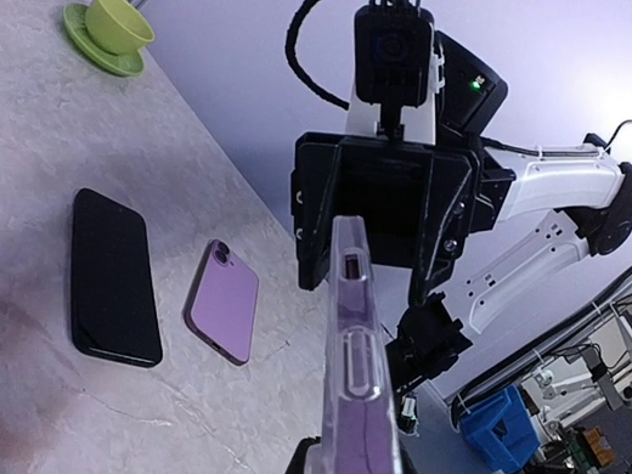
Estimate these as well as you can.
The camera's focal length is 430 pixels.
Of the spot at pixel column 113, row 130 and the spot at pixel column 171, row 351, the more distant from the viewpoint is the spot at pixel column 113, row 130.
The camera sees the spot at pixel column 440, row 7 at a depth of 64 centimetres.
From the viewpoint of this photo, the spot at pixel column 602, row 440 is 300 centimetres away.
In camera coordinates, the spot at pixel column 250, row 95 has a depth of 73 centimetres.
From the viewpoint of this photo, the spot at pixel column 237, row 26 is 70 centimetres away.
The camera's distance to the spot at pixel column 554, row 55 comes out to 62 centimetres.
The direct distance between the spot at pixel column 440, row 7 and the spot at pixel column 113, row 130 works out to 55 centimetres.
